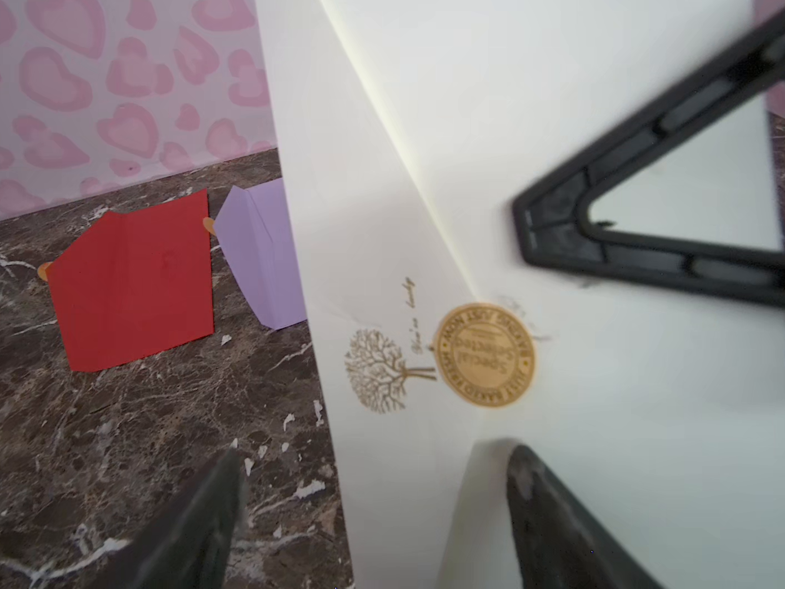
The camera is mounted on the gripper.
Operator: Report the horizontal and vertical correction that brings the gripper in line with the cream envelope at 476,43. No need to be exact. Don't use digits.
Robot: Two centimetres to the right; nine centimetres up.
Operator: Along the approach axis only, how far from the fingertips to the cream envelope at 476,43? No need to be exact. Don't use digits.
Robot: Four centimetres.
